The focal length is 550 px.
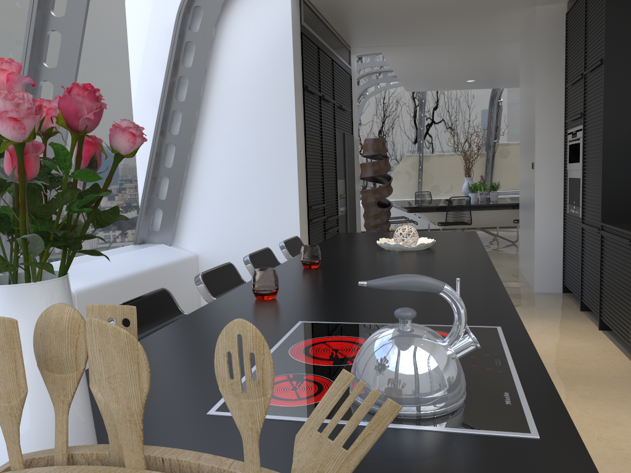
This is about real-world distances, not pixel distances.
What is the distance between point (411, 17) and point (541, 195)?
2278mm

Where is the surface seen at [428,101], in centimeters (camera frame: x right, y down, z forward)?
(247, -294, 1193)

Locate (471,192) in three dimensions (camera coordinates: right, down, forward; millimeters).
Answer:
(2779, -784, 9721)

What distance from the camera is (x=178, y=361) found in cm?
129

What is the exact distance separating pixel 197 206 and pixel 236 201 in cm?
39

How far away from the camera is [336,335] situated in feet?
4.72

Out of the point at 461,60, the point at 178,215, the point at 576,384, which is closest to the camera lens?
the point at 576,384

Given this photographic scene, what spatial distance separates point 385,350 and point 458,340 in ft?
0.49

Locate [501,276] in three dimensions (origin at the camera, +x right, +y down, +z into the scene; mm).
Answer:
(2279, 488, 6704)

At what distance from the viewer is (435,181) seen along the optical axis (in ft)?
41.3

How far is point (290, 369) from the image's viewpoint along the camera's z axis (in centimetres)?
119

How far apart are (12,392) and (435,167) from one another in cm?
1242

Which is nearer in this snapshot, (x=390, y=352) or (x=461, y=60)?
(x=390, y=352)

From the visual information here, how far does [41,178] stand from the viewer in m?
0.77

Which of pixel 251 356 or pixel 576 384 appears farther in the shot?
pixel 576 384

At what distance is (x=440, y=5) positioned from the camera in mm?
5320

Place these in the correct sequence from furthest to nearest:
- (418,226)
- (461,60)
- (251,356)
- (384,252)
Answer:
(418,226)
(461,60)
(384,252)
(251,356)

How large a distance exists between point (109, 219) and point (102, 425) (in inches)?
14.8

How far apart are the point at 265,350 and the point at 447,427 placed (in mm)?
551

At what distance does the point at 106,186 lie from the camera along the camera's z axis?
84cm

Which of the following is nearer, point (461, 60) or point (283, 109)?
point (283, 109)

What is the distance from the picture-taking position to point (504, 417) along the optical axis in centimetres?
92

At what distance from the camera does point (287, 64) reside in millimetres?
4577
